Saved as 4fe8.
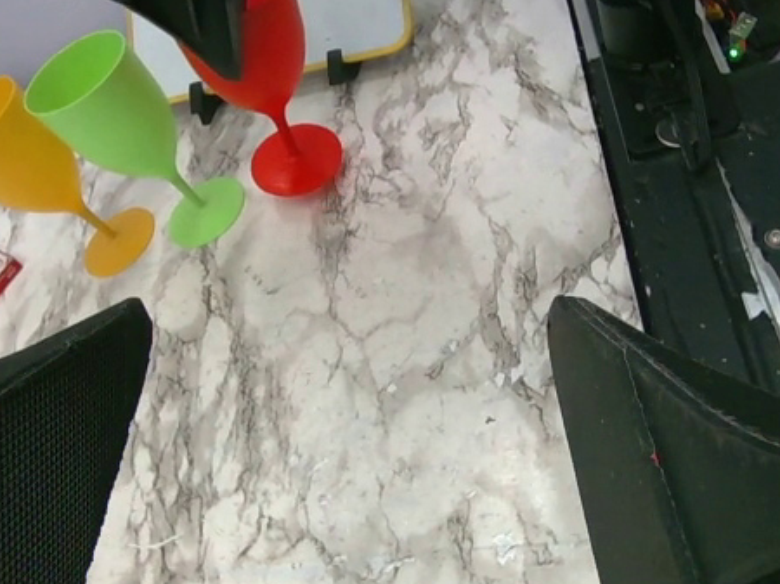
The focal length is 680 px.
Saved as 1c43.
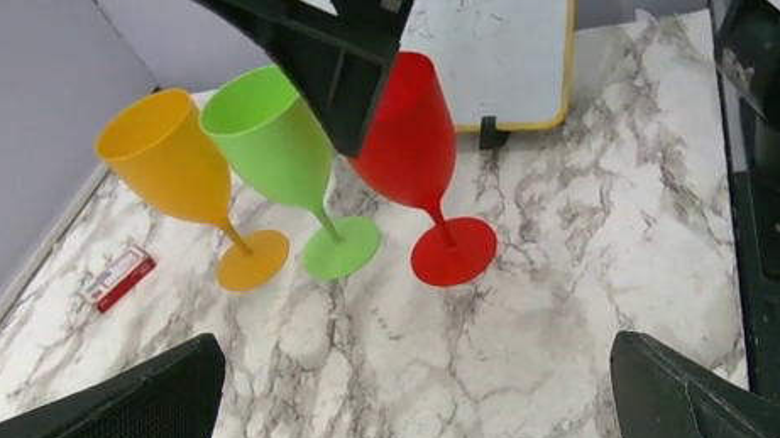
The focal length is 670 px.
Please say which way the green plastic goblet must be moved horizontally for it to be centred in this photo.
right
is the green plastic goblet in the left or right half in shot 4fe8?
left
